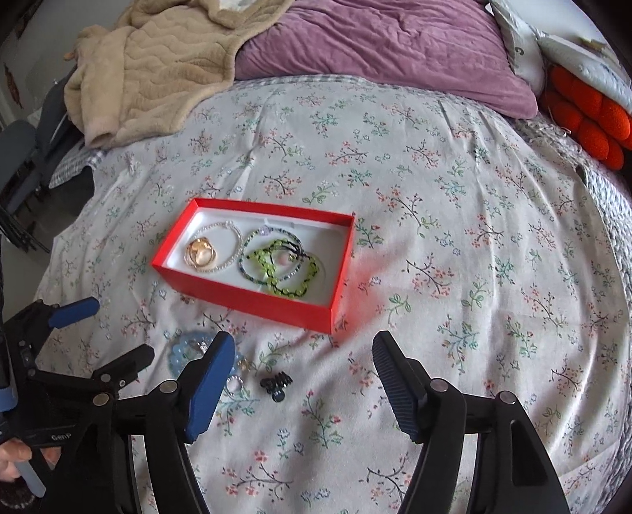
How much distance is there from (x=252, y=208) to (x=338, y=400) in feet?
0.645

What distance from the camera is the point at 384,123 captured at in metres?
0.352

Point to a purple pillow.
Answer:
[387,50]

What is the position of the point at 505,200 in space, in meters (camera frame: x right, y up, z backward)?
(0.266, 0.083, -0.275)

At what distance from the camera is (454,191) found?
29.1 cm

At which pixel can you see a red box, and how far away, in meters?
(247, 299), 0.202 meters

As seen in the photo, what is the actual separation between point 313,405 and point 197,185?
32.9cm

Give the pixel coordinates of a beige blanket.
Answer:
(157, 71)

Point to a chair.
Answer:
(13,166)

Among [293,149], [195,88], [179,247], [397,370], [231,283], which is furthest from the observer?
[195,88]

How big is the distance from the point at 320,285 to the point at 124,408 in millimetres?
168

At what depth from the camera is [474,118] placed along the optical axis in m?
0.351

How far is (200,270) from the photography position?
22.3 centimetres

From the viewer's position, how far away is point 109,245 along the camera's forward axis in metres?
0.309

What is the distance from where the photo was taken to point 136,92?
480mm

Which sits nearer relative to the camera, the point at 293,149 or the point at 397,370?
the point at 397,370

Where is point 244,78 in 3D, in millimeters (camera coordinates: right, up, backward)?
(-186, 490, -543)

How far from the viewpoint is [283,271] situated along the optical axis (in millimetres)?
216

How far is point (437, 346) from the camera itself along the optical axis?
0.198 metres

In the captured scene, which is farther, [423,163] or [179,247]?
[423,163]

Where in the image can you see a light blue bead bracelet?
[181,351]

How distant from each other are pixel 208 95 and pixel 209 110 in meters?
0.085
